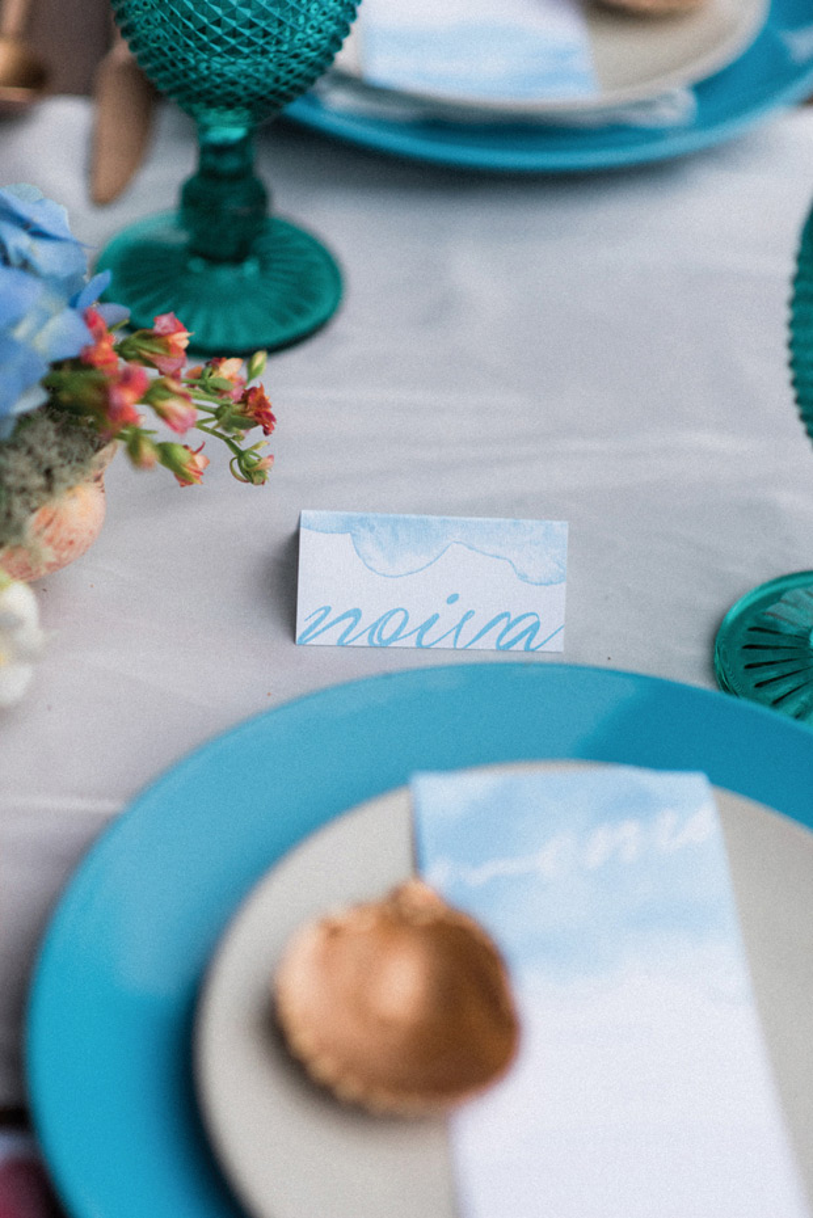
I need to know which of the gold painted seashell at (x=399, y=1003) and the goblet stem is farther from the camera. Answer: Farther: the goblet stem
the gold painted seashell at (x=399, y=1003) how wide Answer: My estimate is 6.2cm.
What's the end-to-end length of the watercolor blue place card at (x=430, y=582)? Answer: I'd guess 8.3cm.
